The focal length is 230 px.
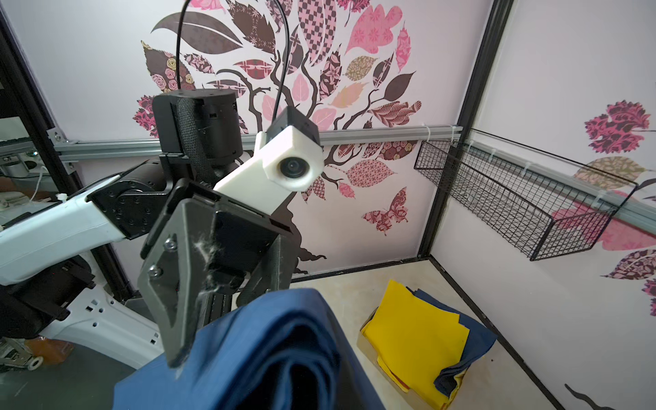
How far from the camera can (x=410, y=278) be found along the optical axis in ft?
2.555

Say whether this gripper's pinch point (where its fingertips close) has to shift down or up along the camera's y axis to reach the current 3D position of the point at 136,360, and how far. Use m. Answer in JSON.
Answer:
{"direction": "down", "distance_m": 0.193}

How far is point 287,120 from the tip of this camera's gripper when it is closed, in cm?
10.9

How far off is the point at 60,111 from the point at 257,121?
0.392m

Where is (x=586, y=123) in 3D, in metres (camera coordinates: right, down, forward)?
(0.530, -0.130, 0.452)

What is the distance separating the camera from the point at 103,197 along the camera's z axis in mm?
224

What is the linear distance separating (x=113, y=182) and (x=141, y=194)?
1.26 inches

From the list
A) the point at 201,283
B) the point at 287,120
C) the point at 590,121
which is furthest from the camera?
the point at 590,121

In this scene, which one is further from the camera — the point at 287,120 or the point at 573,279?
the point at 573,279

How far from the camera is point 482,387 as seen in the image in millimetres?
523

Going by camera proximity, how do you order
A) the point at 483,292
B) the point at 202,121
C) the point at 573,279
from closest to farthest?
the point at 202,121
the point at 573,279
the point at 483,292

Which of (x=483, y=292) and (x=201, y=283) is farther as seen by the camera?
(x=483, y=292)

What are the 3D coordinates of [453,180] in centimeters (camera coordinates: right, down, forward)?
(43.2, -4.0, 73.1)

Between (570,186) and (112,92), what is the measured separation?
37.76 inches

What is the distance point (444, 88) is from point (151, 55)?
2.341 feet

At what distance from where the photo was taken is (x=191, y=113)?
0.197 m

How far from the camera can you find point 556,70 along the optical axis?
0.488m

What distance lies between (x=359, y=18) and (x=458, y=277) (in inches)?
31.15

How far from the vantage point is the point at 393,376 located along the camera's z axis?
50.7cm

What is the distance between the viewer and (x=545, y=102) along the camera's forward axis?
1.684 ft

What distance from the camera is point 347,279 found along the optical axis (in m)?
0.765

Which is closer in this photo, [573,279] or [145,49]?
[145,49]

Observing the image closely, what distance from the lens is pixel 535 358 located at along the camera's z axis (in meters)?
0.571

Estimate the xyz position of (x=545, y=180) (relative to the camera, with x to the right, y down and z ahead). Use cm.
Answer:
(50.4, -2.8, 50.8)

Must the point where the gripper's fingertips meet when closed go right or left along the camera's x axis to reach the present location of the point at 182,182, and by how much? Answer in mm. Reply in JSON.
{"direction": "left", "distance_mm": 95}

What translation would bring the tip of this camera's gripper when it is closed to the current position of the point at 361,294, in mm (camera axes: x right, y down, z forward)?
(136, 244, 627)

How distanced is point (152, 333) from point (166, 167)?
1.012 ft
